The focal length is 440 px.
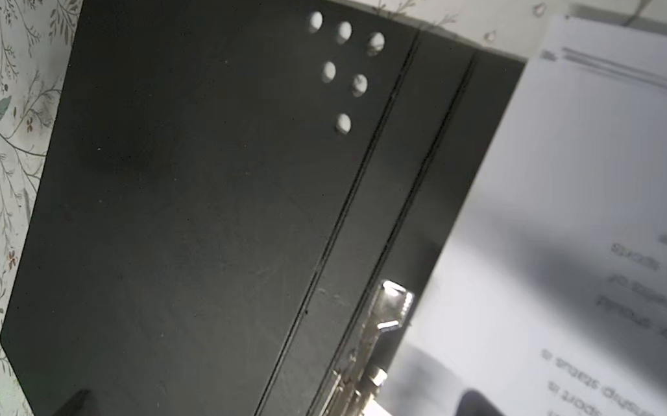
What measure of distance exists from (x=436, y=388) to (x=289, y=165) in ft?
0.299

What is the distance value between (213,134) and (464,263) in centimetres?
12.5

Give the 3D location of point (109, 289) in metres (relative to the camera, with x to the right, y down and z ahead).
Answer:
(-0.133, 0.045, 0.248)

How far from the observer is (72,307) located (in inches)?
10.66

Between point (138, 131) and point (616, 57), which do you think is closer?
point (616, 57)

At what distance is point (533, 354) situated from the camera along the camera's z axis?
0.436 ft

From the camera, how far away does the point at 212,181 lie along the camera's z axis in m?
0.203

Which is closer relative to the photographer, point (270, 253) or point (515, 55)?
point (515, 55)

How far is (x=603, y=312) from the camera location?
124 millimetres

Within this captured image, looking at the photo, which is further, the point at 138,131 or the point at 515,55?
the point at 138,131

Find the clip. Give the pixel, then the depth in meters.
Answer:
(350, 394), 0.166 meters

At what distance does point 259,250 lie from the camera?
0.188 metres

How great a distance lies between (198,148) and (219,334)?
83 millimetres

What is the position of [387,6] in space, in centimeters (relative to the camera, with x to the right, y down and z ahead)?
(1.9, -6.9, 15.7)

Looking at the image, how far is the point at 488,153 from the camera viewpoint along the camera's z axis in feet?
0.456

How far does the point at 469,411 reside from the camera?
0.095m

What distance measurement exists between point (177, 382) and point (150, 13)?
0.611 ft

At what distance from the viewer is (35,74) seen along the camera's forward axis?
0.308 metres
